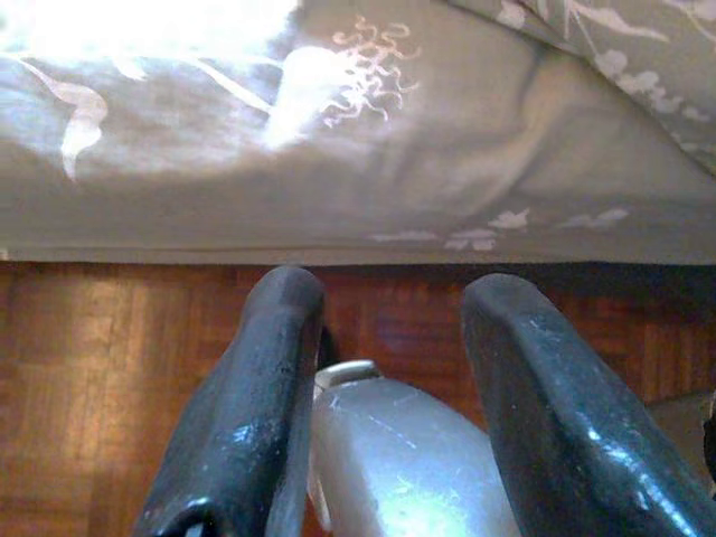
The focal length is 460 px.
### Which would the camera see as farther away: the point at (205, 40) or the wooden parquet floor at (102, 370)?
wooden parquet floor at (102, 370)

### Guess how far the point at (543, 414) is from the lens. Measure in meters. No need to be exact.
0.06

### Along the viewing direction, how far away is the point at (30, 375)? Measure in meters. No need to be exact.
0.65

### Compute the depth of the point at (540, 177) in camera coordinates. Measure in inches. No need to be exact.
10

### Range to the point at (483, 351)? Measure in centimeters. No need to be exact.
9

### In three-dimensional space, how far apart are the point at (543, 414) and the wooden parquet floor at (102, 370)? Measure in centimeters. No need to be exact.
72

